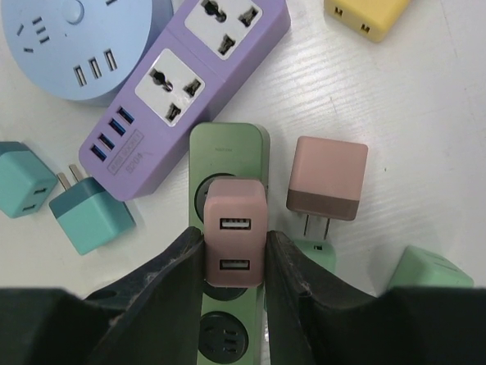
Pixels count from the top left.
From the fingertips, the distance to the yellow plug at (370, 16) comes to 0.133 m.
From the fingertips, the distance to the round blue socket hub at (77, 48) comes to 0.158 m.
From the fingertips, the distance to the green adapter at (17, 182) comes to 0.182 m.
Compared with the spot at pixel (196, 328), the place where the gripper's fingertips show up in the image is higher.
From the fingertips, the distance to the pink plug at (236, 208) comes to 0.024 m.
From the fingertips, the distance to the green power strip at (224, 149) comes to 0.062 m.
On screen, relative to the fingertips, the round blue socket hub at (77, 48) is higher.
